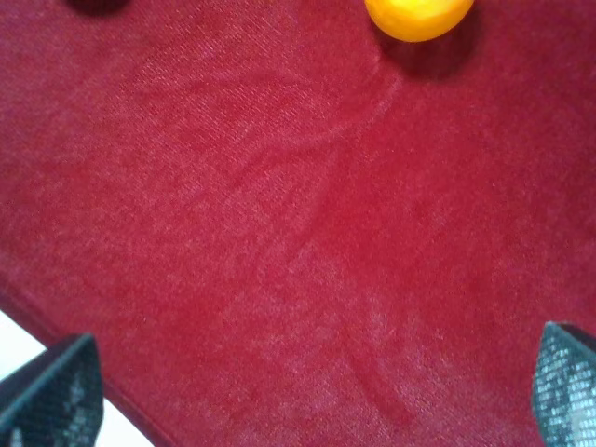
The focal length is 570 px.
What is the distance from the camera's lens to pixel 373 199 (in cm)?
41.3

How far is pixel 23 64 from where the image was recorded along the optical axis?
42.3cm

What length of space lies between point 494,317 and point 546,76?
177 mm

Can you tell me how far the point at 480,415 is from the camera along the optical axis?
0.405 m

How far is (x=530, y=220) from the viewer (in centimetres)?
40.9

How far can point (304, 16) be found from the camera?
418mm

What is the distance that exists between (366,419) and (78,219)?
0.833 ft

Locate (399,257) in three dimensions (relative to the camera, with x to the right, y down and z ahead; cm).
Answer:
(7.2, 2.4, 41.1)

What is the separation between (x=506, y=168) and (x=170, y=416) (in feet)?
0.985

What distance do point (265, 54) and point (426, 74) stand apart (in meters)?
0.118

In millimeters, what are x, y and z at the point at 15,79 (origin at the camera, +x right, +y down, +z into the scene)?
(-210, -106, 423)

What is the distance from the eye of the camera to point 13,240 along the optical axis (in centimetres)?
41.9

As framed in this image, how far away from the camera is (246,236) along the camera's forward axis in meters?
0.415

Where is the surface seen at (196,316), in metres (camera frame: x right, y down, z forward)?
(-0.076, 0.067, 0.414)

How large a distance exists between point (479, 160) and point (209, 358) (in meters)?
0.241

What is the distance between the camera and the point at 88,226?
1.371ft

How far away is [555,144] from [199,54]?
266 millimetres

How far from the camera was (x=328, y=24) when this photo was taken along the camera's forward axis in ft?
1.369
